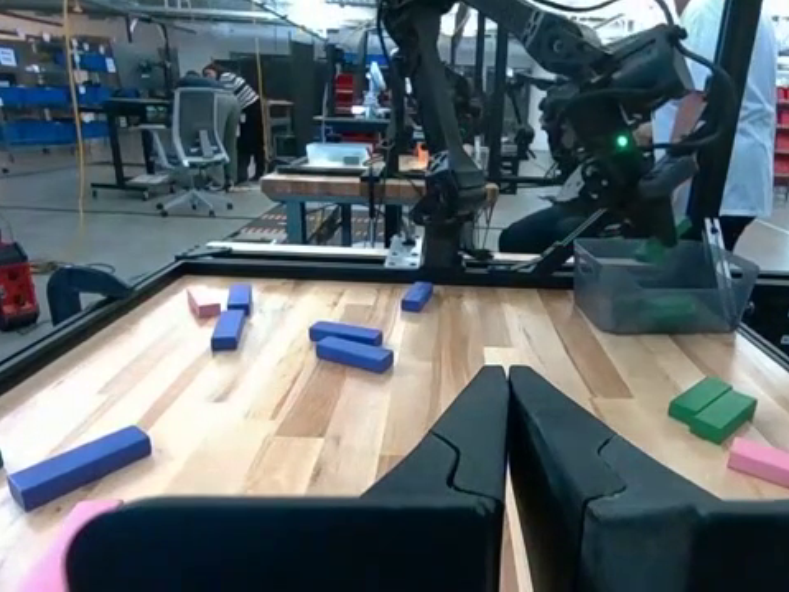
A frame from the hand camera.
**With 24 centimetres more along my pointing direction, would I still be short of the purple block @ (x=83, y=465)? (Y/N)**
N

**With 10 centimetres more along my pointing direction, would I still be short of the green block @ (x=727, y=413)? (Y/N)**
Y

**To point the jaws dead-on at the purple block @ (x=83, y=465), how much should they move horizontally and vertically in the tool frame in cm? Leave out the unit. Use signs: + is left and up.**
[25.6, -16.3]

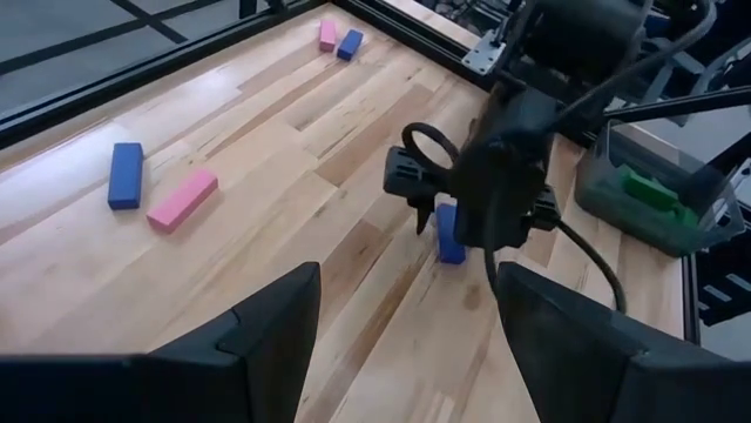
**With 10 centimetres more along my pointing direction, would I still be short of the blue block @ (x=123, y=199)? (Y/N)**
Y

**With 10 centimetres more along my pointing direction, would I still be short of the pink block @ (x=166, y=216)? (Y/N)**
Y

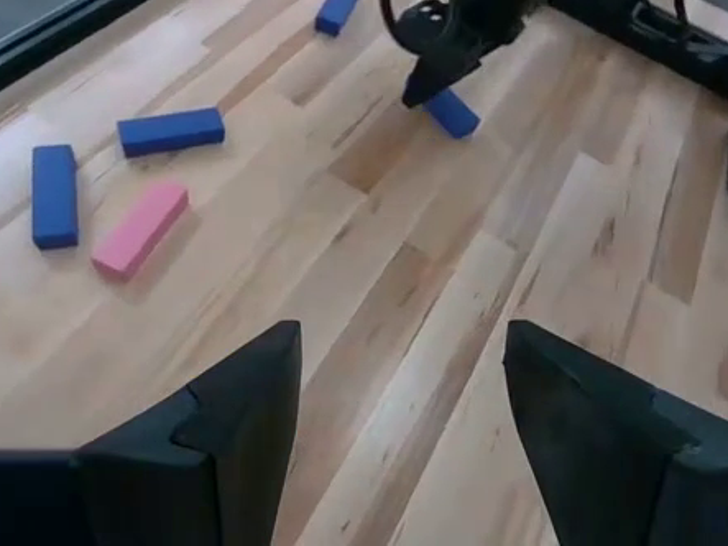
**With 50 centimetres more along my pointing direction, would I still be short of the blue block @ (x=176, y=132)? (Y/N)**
N

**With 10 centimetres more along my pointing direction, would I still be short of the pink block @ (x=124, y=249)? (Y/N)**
Y

